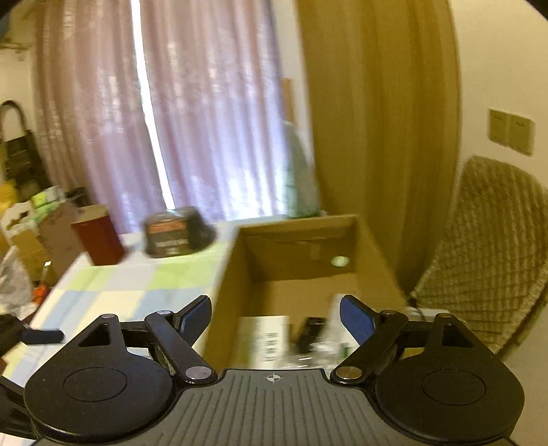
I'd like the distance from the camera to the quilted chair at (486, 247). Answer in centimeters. 49 cm
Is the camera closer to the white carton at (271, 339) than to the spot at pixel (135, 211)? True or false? true
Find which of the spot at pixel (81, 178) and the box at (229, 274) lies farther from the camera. the spot at pixel (81, 178)
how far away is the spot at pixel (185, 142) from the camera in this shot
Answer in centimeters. 142 cm
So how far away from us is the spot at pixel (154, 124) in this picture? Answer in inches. 52 in
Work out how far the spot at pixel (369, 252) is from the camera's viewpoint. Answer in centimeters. 36 cm
